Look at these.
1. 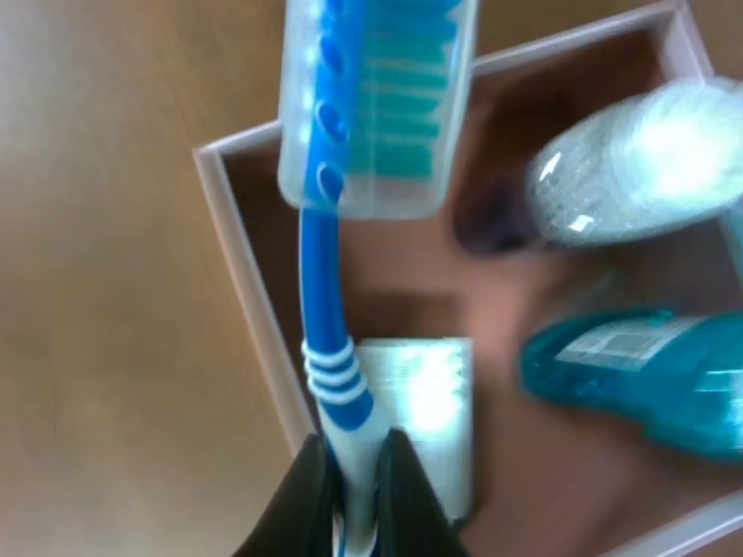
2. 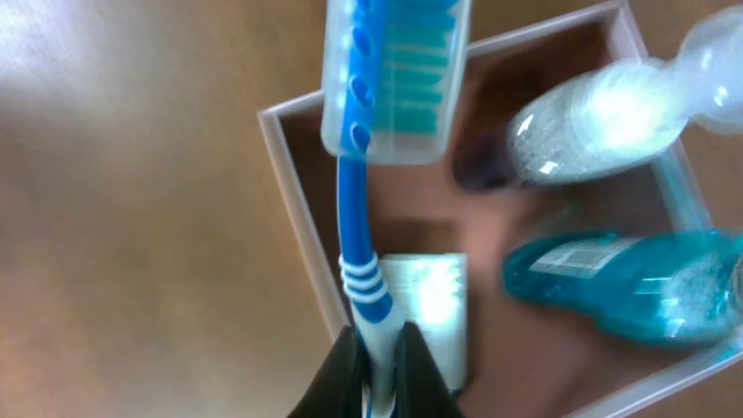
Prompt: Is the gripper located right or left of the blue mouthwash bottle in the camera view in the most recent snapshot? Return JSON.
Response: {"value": "left"}

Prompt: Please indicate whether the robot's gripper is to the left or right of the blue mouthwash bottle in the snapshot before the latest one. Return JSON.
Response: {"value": "left"}

